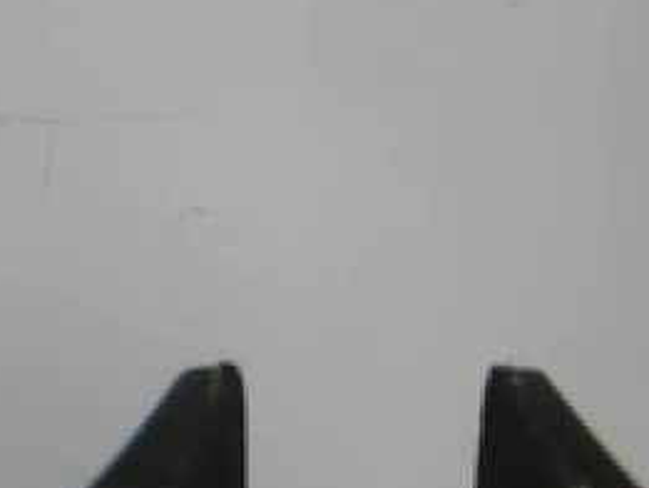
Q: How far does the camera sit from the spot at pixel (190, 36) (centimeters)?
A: 41.0 cm
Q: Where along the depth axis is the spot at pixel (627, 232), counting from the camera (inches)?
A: 14.7 in
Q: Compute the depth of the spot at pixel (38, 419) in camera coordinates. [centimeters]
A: 32.5 cm
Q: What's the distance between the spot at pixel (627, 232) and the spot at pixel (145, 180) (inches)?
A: 5.8 in
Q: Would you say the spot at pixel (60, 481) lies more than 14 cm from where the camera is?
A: yes
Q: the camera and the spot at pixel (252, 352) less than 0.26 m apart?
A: no
